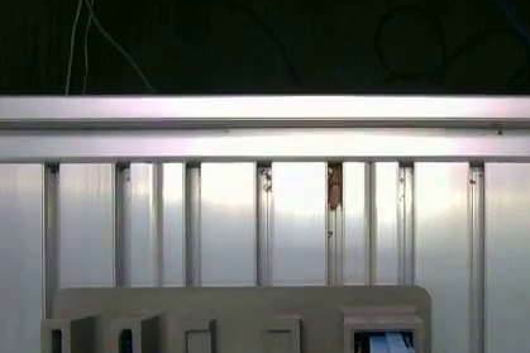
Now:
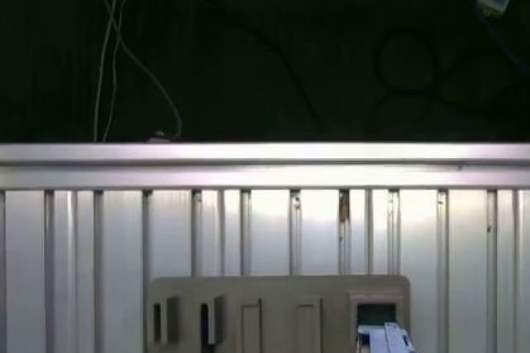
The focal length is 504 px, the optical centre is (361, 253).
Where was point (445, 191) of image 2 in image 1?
[480, 165]
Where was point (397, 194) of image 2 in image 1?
[411, 169]
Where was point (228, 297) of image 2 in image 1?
[167, 319]
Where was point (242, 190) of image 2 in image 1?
[188, 163]
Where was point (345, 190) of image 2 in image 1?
[337, 163]
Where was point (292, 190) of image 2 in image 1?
[261, 163]
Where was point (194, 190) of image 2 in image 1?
[119, 163]
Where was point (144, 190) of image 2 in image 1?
[48, 163]
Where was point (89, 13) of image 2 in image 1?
out of view
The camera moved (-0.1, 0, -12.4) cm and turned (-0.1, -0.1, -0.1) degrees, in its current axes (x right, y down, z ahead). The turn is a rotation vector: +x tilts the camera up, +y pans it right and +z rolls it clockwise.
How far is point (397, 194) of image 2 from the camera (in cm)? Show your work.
Same point in image 1: (411, 169)
Lens distortion: small
With the camera's turn undone = (411, 169) rotated by (0.1, 0.1, 0.1) degrees = (412, 168)
Parallax in y = 168 - 194 = -26 px
Pixels from centre = 168 - 253 = -85 px
Depth = (focal length * move down - pixels from centre * move ahead) / parallax = (504 * 0 - (-85) * (-12.4)) / (-26) = (0 - 1054) / (-26) = -1054 / (-26) = 40.5 cm
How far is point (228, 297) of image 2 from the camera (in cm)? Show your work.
Same point in image 1: (167, 319)
Lens distortion: small
With the camera's turn undone = (167, 319) rotated by (0.1, 0.1, 0.1) degrees = (168, 318)
Parallax in x = 168 - 228 = -60 px
Pixels from centre = 168 - 361 = -193 px
Depth = (focal length * move right - pixels from centre * move ahead) / parallax = (504 * (-0.1) - (-193) * (-12.4)) / (-60) = (-50.4 - 2393.2) / (-60) = -2443.6 / (-60) = 40.7 cm
